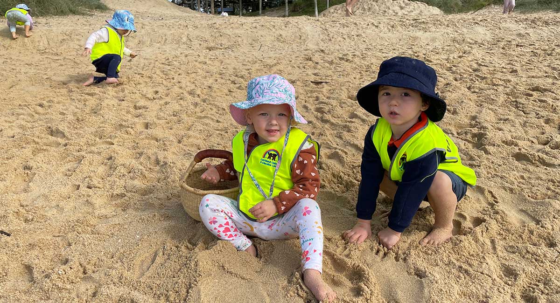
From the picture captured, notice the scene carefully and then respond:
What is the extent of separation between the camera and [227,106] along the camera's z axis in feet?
15.0

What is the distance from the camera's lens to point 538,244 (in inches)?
85.4

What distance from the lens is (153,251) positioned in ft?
7.39

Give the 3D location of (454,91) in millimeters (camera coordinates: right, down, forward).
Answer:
(1922, -659, 4551)

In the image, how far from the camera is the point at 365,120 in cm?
400

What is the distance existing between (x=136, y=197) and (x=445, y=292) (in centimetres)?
200

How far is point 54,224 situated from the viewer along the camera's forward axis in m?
2.51

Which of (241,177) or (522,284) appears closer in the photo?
(522,284)

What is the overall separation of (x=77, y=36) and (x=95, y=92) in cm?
379

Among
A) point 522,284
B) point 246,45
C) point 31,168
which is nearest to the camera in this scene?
point 522,284

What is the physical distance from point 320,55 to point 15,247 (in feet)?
17.6

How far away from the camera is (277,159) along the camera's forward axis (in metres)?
2.22

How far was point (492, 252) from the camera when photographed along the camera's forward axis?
2125mm

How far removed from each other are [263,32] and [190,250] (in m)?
6.88

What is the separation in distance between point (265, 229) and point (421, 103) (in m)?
1.04

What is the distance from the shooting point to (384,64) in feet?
6.81

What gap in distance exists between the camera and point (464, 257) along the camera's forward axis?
209 cm

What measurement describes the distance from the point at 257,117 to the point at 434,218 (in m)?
1.18

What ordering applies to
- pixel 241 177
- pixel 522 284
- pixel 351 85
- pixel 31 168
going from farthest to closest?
pixel 351 85, pixel 31 168, pixel 241 177, pixel 522 284

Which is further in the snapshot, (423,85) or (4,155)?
(4,155)

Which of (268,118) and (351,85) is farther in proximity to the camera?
(351,85)

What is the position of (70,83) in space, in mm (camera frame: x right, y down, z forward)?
(-2795, -913, 5527)

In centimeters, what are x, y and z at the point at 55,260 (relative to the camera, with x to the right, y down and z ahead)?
(-119, 58, 219)
